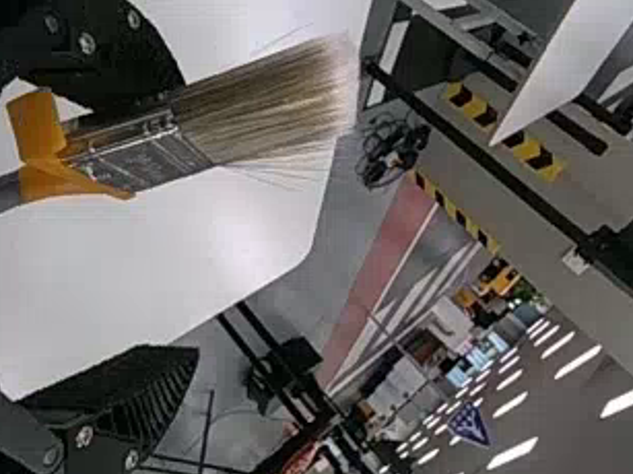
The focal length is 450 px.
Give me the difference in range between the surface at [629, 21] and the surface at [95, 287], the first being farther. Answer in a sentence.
Relative to the camera, the surface at [629, 21] is deeper than the surface at [95, 287] by 68 centimeters.
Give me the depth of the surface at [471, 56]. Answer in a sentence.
The camera is separated from the surface at [471, 56] by 234 centimeters.
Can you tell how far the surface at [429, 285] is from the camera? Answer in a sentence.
The photo places the surface at [429, 285] at a depth of 657 centimeters.
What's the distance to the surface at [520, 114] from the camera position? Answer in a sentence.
In camera coordinates, the surface at [520, 114] has a depth of 119 centimeters.
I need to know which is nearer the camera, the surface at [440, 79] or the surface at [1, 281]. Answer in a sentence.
In the depth comparison of the surface at [440, 79] and the surface at [1, 281], the closer one is the surface at [1, 281].
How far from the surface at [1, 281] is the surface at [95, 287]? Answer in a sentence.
The Euclidean distance from the surface at [95, 287] to the surface at [1, 281] measures 11 centimeters.
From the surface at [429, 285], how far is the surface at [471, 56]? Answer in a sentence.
The direct distance between the surface at [429, 285] and the surface at [471, 56] works out to 465 centimeters.
